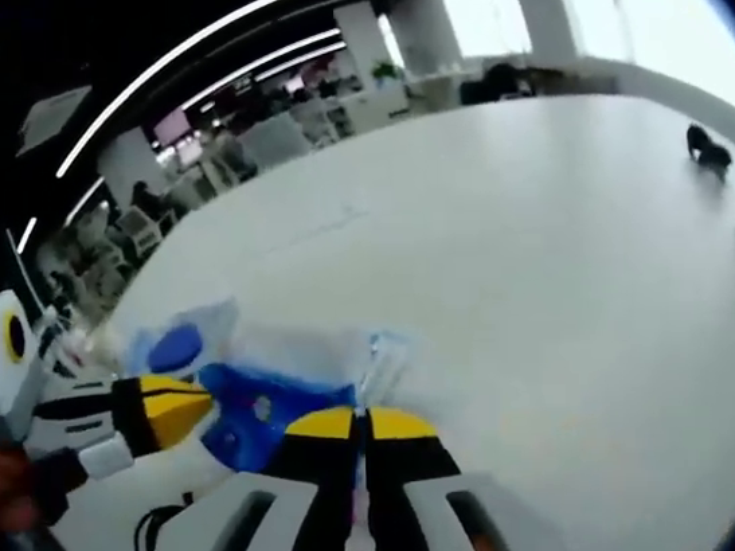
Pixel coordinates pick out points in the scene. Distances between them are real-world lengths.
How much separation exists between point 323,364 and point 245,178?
8.249 feet

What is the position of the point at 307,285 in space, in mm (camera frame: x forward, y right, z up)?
(341, -73, -12)

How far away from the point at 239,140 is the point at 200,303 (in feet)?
6.342

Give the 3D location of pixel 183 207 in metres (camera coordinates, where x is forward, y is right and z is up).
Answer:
(2.944, -2.279, 0.862)

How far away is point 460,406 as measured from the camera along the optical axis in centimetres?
17.9

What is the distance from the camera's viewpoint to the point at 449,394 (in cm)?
18.9

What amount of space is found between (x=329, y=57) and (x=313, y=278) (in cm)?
597.6

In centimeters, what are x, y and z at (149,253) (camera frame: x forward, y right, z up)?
(249.3, -241.6, 26.3)

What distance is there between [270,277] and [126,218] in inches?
122.33

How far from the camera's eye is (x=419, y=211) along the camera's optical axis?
387mm

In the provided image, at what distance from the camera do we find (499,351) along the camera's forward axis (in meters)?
0.200

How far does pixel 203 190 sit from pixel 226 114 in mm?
1088

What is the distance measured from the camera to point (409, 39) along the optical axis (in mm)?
4131

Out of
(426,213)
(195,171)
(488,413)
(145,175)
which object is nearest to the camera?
(488,413)

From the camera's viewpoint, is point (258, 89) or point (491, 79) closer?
point (491, 79)

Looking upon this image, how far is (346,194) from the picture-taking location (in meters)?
0.517

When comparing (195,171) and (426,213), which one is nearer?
(426,213)

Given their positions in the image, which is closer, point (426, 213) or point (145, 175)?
point (426, 213)

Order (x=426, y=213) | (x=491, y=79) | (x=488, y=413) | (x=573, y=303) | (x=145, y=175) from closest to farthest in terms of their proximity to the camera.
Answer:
(x=488, y=413), (x=573, y=303), (x=426, y=213), (x=491, y=79), (x=145, y=175)

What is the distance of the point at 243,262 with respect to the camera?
0.448 meters

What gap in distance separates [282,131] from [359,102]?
1216mm

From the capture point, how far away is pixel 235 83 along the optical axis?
2414mm

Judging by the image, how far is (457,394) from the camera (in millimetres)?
186
